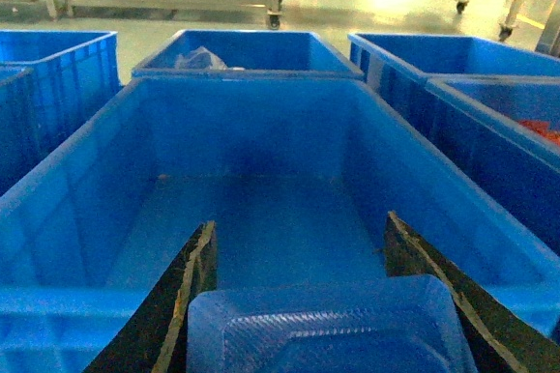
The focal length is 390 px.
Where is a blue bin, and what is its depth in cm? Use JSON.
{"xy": [402, 322], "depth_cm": 6.8}
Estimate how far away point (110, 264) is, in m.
0.412
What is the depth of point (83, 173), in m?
0.343
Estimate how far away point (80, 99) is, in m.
0.773
